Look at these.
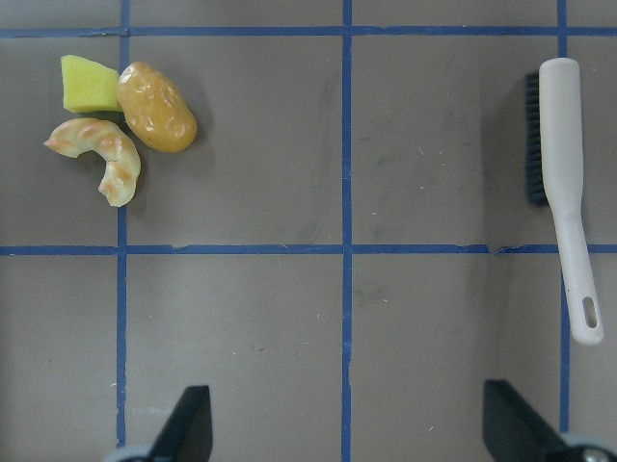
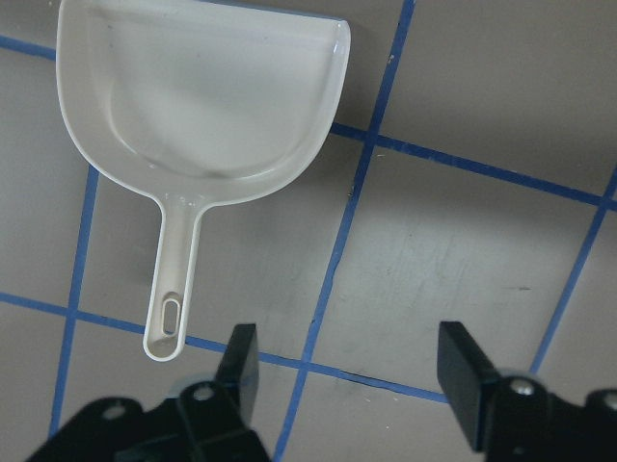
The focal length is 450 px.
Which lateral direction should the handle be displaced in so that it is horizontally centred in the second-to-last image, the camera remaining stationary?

left

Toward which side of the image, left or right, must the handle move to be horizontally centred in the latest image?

right

